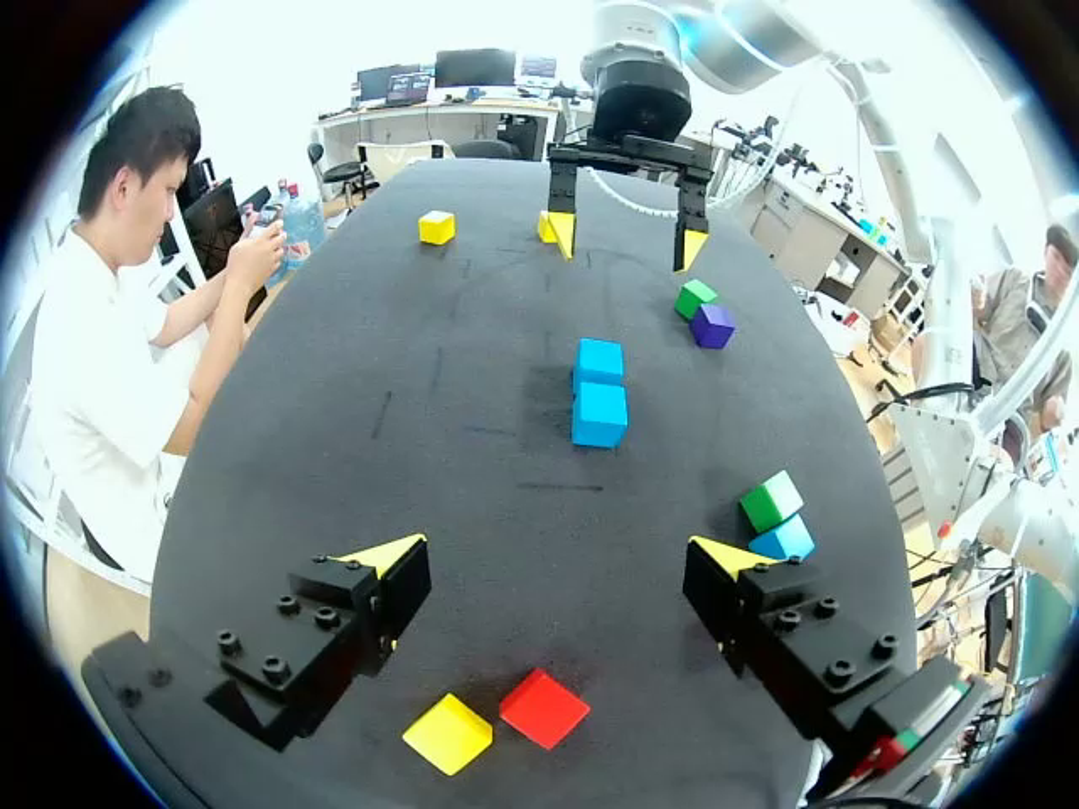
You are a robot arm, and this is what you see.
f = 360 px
Prompt: If the yellow cube at column 435, row 226 stays put and the purple cube at column 713, row 324 is nudged so they separate, which way is the purple cube at column 713, row 324 nudged, right or left, as the camera sees it?
Response: Right.

Prompt: A curtain is raised over the photo from its bottom edge. Which of the yellow cube at column 435, row 226 or the blue cube at column 601, row 412 gets covered first?
Response: The blue cube.

Prompt: Suppose the green cube at column 773, row 501 slid a tiny bit right within the picture. Would its on-screen distance from the yellow cube at column 435, row 226 grow?
Response: Yes.

Prompt: To slide the purple cube at column 713, row 324 away from the centre of the photo, which side of it should you push on, right or left?
Response: Left.

Prompt: Does the green cube at column 773, row 501 sit sideways between the blue cube at column 601, row 412 and the image's left edge?
Response: No.

